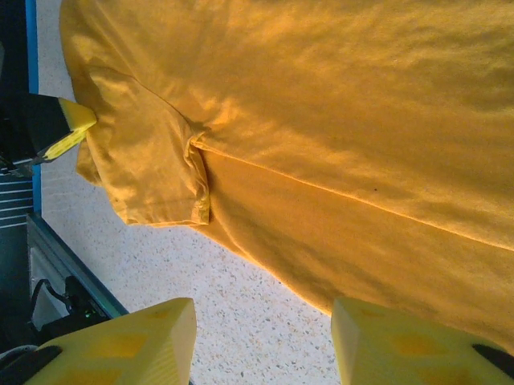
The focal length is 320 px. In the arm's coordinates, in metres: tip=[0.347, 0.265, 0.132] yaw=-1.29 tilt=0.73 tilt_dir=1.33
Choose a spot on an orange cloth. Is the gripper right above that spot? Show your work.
Orange cloth: pixel (341, 131)
Going straight down, the gripper lands at: (384, 233)
Error right in the picture ≈ -0.026 m
Error up in the picture ≈ 0.059 m
Picture right, in the arm's axes = (cos(yaw), sin(yaw)) = (cos(-1.29), sin(-1.29)) = (0.277, -0.961)
Picture up, in the arm's axes = (-sin(yaw), cos(yaw)) = (0.961, 0.277)
Move = error right × picture right + error up × picture up = -0.026 × (0.277, -0.961) + 0.059 × (0.961, 0.277) = (0.049, 0.041) m
New position = tip + move = (0.347, 0.265) + (0.049, 0.041) = (0.396, 0.306) m
Distance to move = √(0.049² + 0.041²) = 0.064 m
Lined up (within 0.02 m)? 0.064 ≥ 0.02, so no
